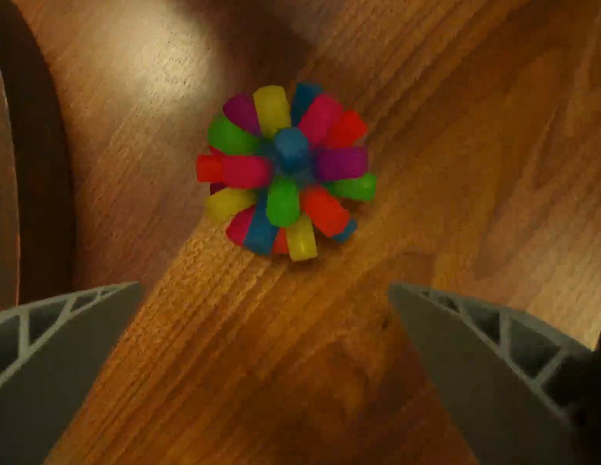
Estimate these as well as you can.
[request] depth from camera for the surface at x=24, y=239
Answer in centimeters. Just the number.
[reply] 15.1
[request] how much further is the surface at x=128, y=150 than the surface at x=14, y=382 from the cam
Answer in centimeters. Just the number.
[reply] 13.2
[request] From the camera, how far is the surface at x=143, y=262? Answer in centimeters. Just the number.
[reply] 19.6
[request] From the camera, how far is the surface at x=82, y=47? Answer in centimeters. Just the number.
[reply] 18.7
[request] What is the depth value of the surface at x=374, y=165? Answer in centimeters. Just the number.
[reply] 19.4
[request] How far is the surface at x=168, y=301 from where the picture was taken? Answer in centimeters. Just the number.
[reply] 19.7
